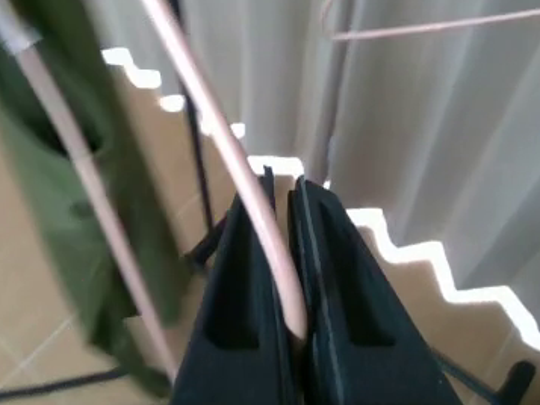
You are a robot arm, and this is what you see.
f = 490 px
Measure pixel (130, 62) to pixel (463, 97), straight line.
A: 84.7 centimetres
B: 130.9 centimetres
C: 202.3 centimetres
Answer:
A
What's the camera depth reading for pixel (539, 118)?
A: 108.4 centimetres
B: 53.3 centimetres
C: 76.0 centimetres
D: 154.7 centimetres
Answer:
C
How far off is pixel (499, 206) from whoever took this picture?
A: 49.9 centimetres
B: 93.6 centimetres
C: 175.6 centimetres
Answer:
B
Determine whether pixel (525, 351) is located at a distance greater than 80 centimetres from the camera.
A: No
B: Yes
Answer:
B
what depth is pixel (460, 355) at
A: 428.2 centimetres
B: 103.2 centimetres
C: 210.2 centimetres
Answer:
B
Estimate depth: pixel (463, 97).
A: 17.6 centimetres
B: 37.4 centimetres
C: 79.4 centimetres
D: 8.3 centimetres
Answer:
C
